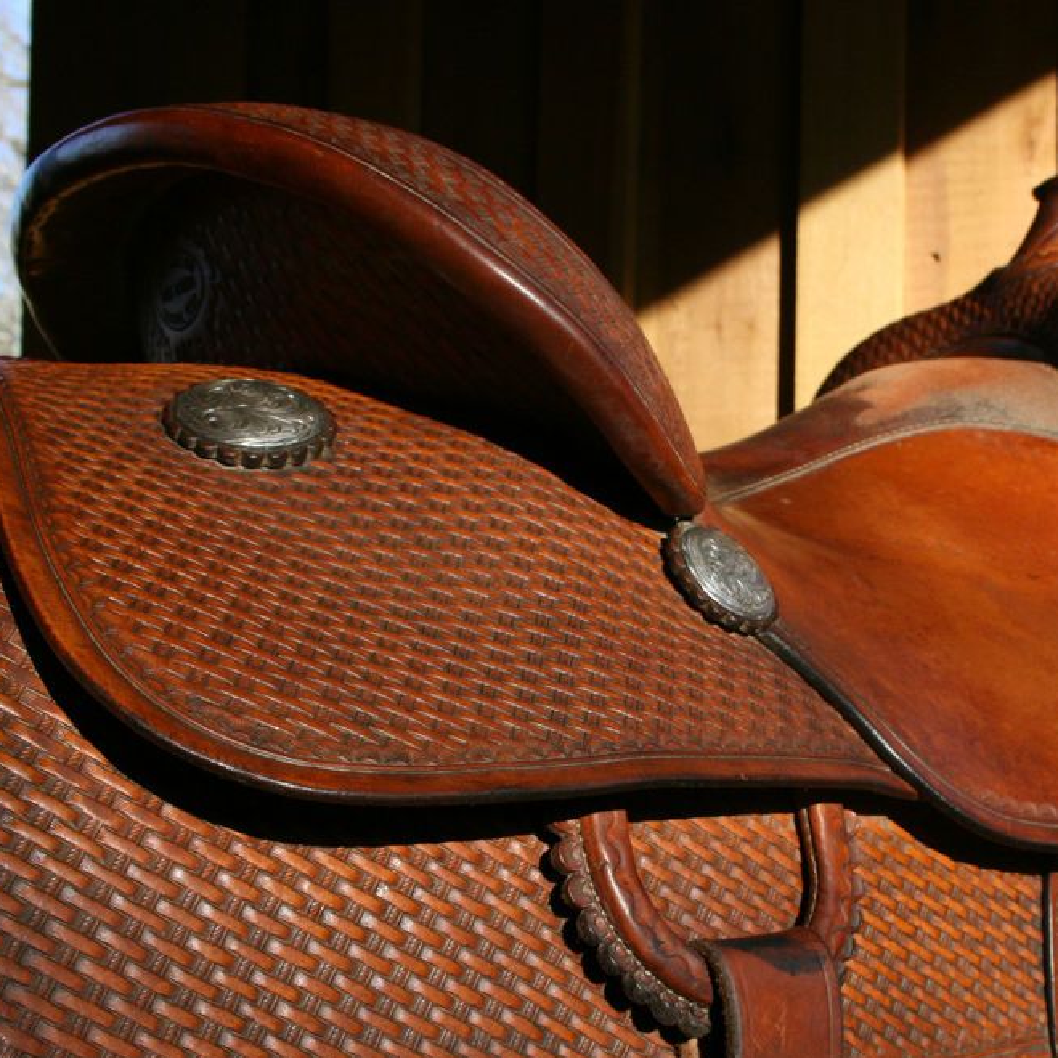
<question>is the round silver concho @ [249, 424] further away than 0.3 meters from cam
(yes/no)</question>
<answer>yes</answer>
